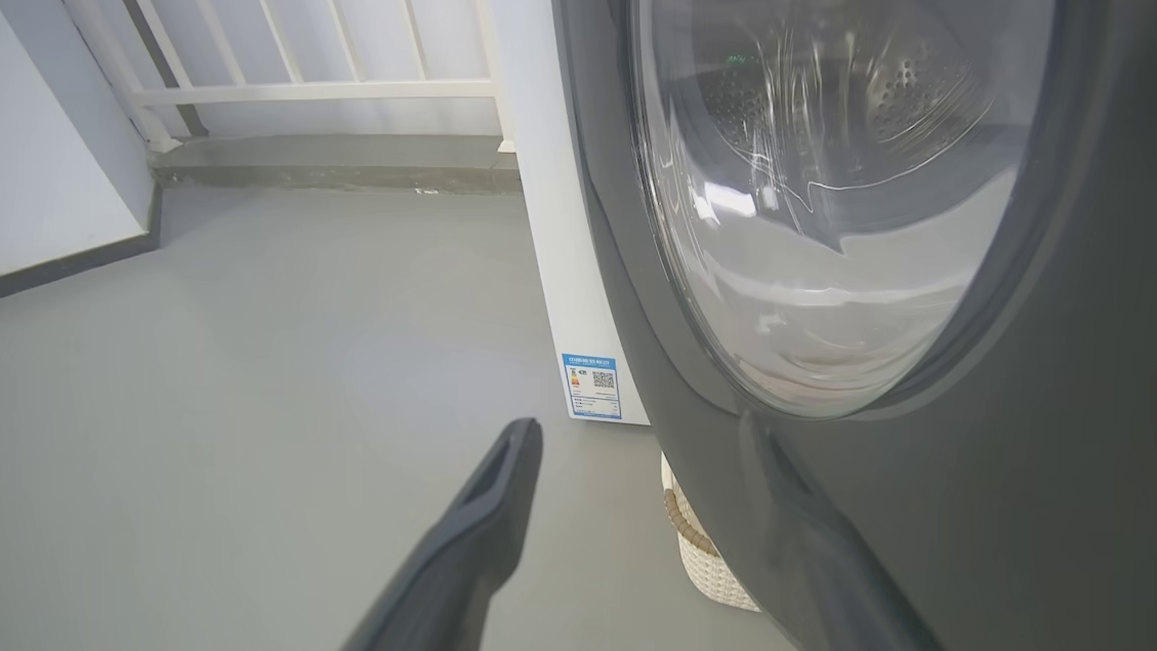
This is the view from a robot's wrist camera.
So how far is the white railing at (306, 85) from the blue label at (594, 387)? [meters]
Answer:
1.24 meters
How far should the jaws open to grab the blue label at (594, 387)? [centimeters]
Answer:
7 centimeters
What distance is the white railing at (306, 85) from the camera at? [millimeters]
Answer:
1248 millimeters
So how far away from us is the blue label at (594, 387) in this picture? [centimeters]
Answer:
62 centimeters
